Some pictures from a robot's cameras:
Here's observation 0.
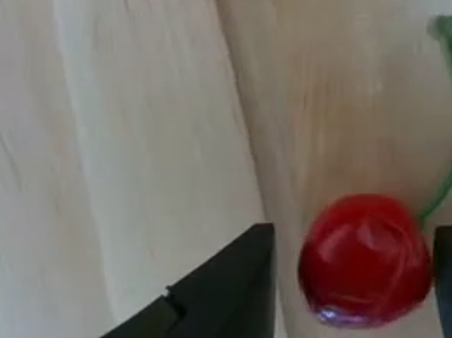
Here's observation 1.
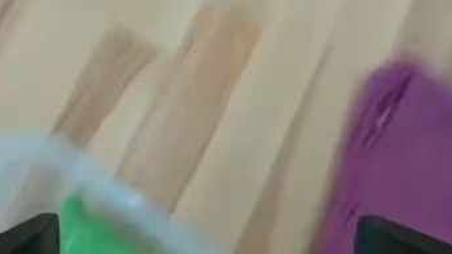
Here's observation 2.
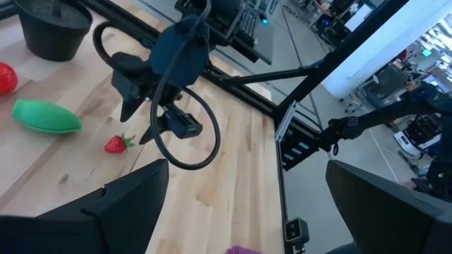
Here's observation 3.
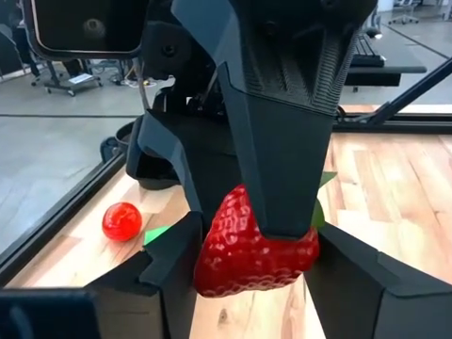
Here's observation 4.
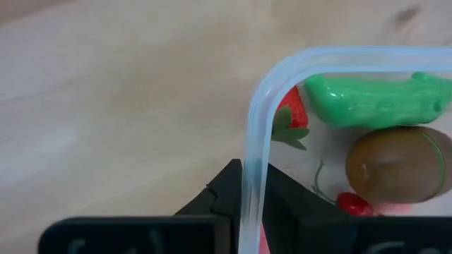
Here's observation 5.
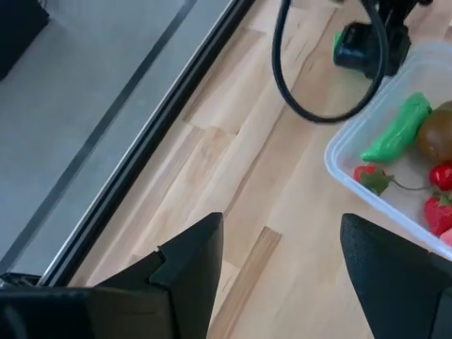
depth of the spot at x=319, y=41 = 39.9cm
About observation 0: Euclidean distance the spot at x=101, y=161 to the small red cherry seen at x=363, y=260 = 5.8cm
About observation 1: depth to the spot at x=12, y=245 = 7.9cm
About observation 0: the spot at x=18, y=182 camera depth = 12.7cm
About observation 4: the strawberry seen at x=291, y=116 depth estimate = 12.3cm
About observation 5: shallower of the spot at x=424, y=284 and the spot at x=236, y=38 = the spot at x=424, y=284
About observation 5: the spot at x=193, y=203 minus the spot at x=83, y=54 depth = -190.4cm
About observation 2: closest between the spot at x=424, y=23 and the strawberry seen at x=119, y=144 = the strawberry seen at x=119, y=144
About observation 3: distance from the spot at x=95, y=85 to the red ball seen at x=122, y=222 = 441.7cm
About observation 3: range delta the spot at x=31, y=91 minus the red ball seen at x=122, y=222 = 381.2cm
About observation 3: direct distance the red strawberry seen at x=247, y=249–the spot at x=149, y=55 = 9.9cm
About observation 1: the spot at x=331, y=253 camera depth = 26.5cm
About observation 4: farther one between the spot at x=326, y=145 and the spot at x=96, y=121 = the spot at x=326, y=145
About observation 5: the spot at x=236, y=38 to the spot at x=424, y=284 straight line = 45.2cm
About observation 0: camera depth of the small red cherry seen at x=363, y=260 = 9.8cm
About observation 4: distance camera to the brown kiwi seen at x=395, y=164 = 13.0cm
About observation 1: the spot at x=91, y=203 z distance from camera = 23.7cm
